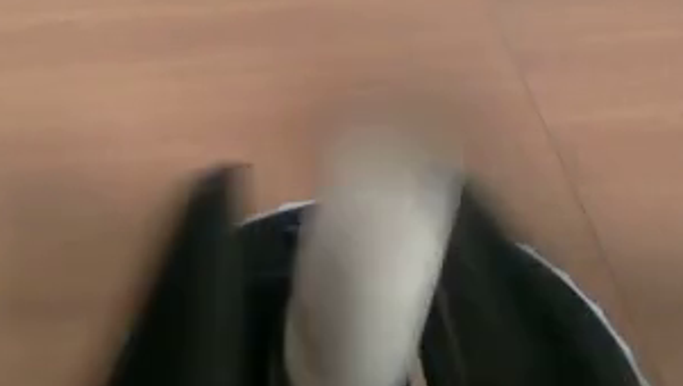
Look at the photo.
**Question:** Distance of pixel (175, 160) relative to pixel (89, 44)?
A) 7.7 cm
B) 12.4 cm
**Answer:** B)

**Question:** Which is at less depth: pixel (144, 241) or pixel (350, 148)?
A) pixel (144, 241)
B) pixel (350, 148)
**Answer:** A)

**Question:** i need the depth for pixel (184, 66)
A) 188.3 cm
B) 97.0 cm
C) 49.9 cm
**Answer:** C)

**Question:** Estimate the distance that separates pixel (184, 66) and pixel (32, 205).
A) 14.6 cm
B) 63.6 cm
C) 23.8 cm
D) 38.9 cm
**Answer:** A)

